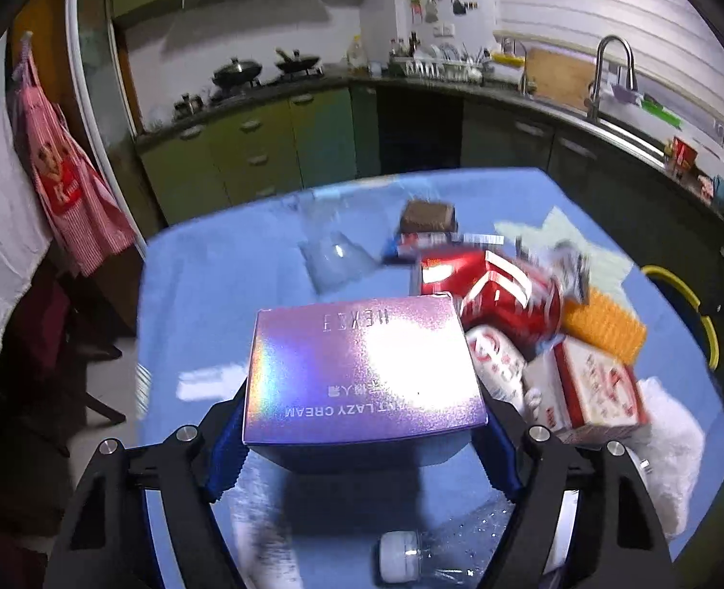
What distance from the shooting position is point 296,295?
10.88 inches

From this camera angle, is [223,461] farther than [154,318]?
No

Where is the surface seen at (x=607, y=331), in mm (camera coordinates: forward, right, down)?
(191, 214, 31)

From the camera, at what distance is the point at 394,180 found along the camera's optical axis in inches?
15.25

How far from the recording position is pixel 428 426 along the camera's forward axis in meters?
0.076

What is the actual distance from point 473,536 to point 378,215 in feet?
1.117

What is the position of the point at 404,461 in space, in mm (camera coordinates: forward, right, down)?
(103, 17, 65)

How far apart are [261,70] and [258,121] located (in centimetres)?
45.2

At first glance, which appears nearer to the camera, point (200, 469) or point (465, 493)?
point (200, 469)

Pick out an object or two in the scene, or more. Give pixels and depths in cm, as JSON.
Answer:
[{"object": "blue table", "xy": [207, 290], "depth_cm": 29.0}, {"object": "shiny purple box", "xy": [362, 362], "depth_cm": 9.2}, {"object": "red can", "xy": [496, 290], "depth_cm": 17.9}]

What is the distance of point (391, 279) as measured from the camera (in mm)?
283

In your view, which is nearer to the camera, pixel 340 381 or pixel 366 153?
pixel 340 381

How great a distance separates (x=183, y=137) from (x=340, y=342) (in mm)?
1648

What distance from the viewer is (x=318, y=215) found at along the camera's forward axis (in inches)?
14.38

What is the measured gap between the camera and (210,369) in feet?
0.727

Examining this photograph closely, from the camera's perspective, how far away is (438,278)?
185mm

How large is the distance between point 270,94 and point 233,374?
1619 mm

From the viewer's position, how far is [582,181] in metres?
0.689
